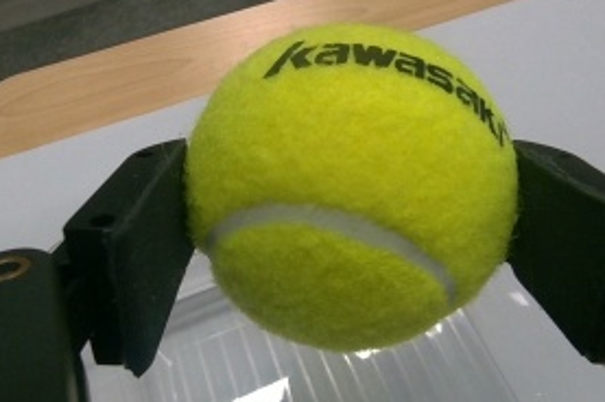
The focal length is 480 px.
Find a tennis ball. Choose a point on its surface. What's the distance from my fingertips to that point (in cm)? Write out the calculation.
Where the fingertips would meet: pixel (337, 193), depth ≈ 10.8 cm
Tennis ball: pixel (350, 167), depth ≈ 8.2 cm
Ahead = object depth - fingertip depth = 8.2 - 10.8 = -2.6 cm
Right of the fingertips ≈ 0.1 cm
Down from the fingertips ≈ -0.3 cm
Distance = sqrt(ahead^2 + right^2 + down^2) = sqrt((-2.6)^2 + 0.1^2 + (-0.3)^2) = 2.6 cm
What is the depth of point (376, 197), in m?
0.082
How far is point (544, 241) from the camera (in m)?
0.095
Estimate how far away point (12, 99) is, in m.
0.341
